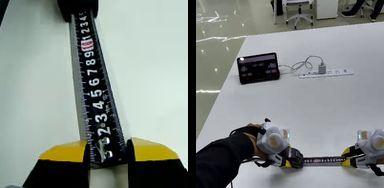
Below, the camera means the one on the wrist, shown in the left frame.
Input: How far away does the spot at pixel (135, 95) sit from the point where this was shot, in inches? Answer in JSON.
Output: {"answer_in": 6}
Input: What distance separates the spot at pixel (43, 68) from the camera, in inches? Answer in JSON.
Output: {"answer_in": 7}
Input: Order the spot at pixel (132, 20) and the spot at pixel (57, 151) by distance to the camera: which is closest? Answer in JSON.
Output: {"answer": "spot at pixel (57, 151)"}
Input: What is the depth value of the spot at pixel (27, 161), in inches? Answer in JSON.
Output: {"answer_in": 5}
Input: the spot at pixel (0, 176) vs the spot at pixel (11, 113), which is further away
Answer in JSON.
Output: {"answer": "spot at pixel (11, 113)"}
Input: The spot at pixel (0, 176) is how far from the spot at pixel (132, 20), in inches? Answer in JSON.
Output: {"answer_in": 8}
